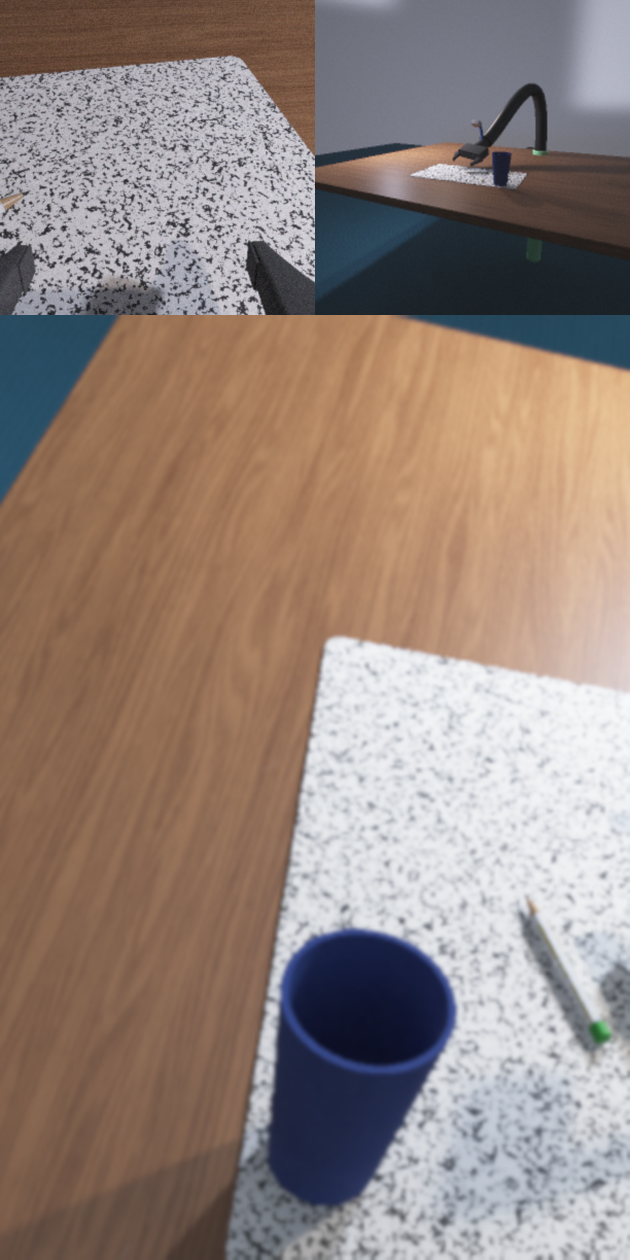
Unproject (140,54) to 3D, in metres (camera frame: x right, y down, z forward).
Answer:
(-0.015, -0.089, 0.342)

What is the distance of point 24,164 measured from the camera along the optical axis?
242mm

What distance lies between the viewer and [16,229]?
8.25 inches

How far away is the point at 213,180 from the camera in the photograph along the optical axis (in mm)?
244

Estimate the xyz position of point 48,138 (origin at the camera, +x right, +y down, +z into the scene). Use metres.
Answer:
(-0.072, -0.012, 0.259)

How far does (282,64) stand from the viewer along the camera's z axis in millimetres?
347

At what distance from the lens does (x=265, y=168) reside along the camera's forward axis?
0.834 feet

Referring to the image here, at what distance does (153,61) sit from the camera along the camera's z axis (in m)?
0.336

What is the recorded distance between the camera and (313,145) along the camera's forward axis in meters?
0.276

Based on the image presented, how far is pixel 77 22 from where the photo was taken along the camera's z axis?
0.372 metres

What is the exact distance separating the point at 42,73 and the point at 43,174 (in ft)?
0.357

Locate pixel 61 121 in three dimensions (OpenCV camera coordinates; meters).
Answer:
(-0.066, -0.025, 0.272)

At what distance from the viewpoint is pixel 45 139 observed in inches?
10.16
